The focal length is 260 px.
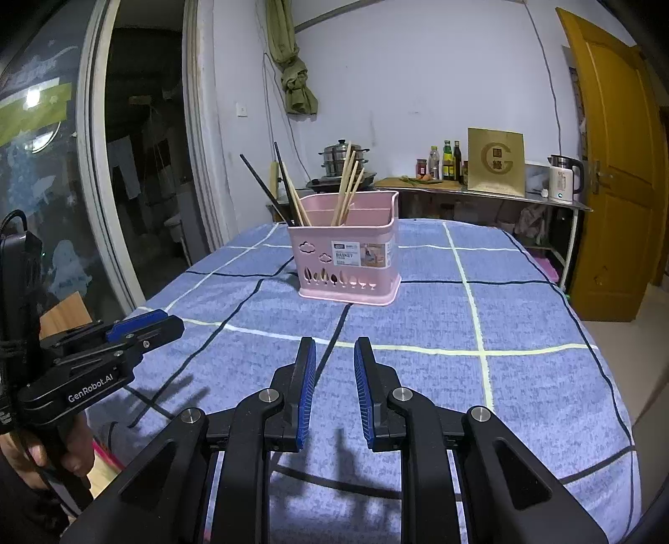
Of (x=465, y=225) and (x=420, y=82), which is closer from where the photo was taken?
(x=465, y=225)

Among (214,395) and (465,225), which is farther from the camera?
(465,225)

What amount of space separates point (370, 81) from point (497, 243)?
1.493 meters

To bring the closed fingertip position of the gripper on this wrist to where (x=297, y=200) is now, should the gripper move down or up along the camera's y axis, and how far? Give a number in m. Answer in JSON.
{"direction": "up", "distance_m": 0.156}

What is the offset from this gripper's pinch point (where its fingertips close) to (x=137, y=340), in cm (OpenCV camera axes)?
(-13.3, 0.3, 0.5)

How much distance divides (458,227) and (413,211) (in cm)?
96.6

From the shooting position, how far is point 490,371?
210 mm

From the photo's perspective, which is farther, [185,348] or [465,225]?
[465,225]

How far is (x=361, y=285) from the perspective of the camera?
34.7 centimetres

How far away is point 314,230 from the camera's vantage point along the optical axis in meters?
0.334

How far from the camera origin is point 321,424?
0.638ft

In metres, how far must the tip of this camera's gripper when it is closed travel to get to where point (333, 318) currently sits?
0.200

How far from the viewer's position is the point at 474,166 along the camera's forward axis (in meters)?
0.996

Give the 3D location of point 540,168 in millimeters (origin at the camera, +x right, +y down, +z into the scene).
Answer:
(1143, -620, 966)

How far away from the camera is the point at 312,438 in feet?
0.596

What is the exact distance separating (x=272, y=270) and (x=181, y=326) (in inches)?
12.60

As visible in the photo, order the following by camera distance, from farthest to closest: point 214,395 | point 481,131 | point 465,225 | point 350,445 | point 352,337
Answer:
point 481,131, point 465,225, point 352,337, point 214,395, point 350,445

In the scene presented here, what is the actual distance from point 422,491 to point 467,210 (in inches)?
63.69

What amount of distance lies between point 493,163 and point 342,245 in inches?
42.14

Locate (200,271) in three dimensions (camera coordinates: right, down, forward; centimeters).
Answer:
(-30.6, -2.1, 53.9)

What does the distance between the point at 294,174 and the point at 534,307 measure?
5.530ft

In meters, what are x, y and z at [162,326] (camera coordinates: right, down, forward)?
(-0.125, 0.033, 0.157)

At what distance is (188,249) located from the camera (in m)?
1.966

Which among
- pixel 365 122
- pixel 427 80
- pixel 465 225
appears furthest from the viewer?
pixel 365 122

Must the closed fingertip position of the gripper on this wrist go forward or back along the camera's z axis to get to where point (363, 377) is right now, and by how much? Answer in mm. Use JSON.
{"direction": "back", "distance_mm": 36}

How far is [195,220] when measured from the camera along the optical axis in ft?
5.729

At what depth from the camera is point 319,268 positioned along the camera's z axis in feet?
1.187
